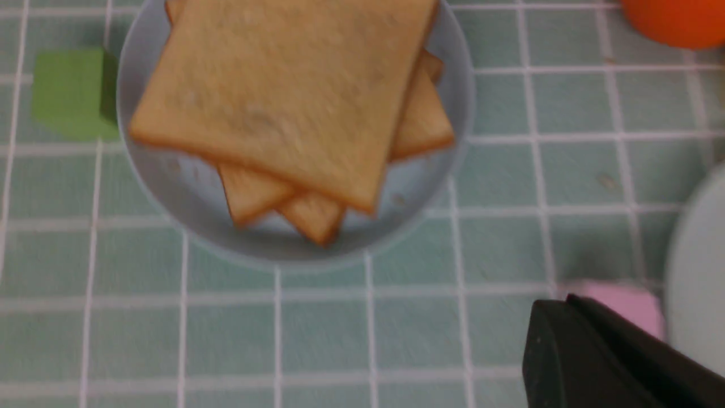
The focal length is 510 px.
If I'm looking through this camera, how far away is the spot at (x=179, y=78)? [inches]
9.1
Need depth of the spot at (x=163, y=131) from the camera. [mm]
229
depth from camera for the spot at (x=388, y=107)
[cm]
23.1
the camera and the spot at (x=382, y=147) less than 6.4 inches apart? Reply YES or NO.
NO
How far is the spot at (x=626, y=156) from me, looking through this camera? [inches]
11.3
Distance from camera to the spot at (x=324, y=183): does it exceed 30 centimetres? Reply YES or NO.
NO
